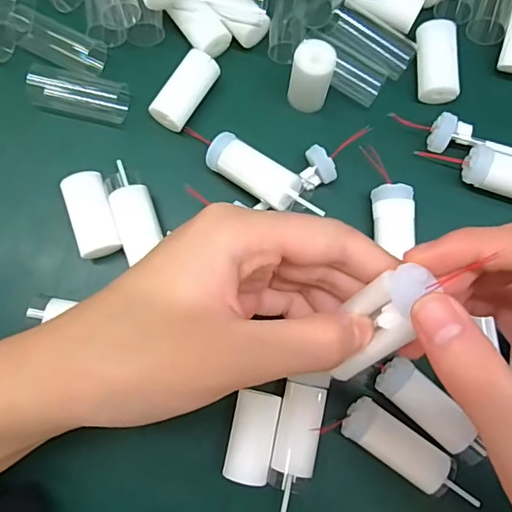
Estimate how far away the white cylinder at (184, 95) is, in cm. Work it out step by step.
Edges: (209, 55), (160, 124)
Physical size: about 4.6 cm
Size in the image = sqrt((209 - 160)^2 + (124 - 55)^2) = 85 px
Focal length: about 500 px
Distance from the camera = focal length * physical size / size in the image = 500 * 4.6 / 85 = 27.1 cm
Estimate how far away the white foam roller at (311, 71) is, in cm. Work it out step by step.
Edges: (320, 39), (301, 112)
Physical size: about 3.9 cm
Size in the image = sqrt((320 - 301)^2 + (112 - 39)^2) = 75 px
Distance from the camera = focal length * physical size / size in the image = 500 * 3.9 / 75 = 26.0 cm
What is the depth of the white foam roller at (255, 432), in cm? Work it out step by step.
Edges: (261, 391), (243, 485)
Physical size: about 4.6 cm
Size in the image = sqrt((261 - 243)^2 + (485 - 391)^2) = 96 px
Distance from the camera = focal length * physical size / size in the image = 500 * 4.6 / 96 = 24.0 cm
